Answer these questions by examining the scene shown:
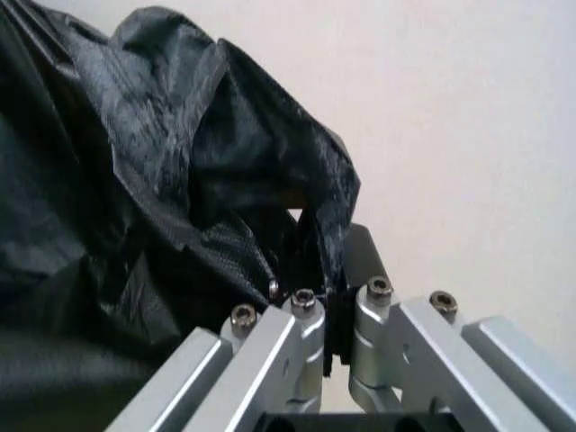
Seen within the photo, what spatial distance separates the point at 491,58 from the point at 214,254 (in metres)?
0.269

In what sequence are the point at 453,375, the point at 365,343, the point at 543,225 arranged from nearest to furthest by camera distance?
the point at 453,375, the point at 365,343, the point at 543,225

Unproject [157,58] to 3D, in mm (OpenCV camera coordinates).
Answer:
(-56, -52, 126)

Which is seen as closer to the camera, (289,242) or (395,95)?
(289,242)

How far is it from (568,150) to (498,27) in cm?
12.0

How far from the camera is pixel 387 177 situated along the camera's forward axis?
25.9 centimetres

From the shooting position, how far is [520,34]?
0.813 feet

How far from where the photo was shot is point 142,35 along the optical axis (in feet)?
0.410

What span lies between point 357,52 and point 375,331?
0.192m

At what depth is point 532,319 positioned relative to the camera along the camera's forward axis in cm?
30.9

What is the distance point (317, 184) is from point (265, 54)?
145mm

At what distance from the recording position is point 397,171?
259mm

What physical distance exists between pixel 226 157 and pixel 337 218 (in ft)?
0.160

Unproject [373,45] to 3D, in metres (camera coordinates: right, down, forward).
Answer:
(0.071, -0.105, 0.235)

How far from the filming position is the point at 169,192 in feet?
0.403

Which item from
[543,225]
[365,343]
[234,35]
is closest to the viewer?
[365,343]

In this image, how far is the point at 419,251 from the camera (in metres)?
0.277

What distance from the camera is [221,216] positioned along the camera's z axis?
0.406 feet

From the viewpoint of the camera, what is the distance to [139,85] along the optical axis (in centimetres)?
12.4

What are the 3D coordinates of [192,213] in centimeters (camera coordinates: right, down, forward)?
(-4.0, -0.2, 12.6)

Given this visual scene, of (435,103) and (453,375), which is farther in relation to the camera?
(435,103)

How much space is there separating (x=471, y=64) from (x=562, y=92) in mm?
95

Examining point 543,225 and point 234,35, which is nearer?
point 234,35
